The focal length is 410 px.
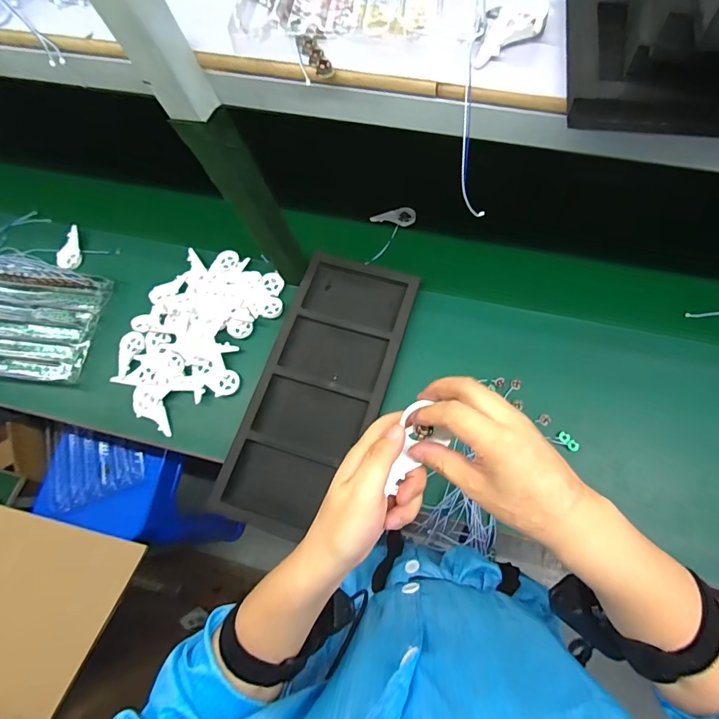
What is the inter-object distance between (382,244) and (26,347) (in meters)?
0.708

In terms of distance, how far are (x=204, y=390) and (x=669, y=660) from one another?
71.4 cm

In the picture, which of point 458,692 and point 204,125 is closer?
point 458,692

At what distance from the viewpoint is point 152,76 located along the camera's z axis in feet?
1.285

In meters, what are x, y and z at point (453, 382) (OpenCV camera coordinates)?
(0.077, 0.016, 0.319)

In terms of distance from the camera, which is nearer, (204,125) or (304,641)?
(304,641)

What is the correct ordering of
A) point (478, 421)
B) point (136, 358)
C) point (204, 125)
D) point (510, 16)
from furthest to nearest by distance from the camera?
1. point (136, 358)
2. point (204, 125)
3. point (510, 16)
4. point (478, 421)

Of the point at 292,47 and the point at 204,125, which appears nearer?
the point at 292,47

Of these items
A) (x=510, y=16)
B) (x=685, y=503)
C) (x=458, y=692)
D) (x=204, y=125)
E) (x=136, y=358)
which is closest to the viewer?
(x=458, y=692)

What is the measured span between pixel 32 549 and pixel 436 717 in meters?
0.911

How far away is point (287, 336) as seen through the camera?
0.764 meters

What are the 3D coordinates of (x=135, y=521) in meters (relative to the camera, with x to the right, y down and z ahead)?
(-0.495, 0.356, 1.030)

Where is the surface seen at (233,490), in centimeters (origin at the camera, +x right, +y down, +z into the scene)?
(-19.6, 20.5, 71.1)

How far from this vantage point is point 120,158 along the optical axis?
0.860 metres

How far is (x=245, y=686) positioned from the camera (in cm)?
34.9

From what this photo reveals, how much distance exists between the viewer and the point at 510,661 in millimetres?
335

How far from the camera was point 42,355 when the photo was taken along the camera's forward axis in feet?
2.742

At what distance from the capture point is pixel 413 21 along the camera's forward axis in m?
0.333

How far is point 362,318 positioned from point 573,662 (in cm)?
55.5

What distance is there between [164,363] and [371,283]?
410 mm

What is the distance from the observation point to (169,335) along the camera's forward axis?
0.820m

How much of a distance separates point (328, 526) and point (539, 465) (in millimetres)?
157

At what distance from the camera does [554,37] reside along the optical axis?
13.89 inches
